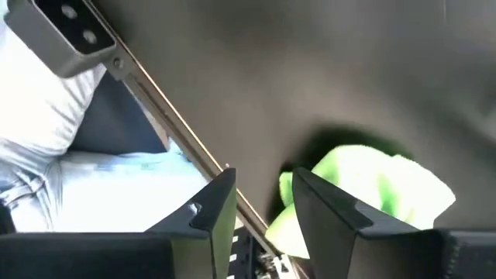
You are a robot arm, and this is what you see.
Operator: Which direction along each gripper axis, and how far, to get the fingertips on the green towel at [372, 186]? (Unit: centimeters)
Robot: right 9.0 cm; down 5.1 cm; forward 7.9 cm
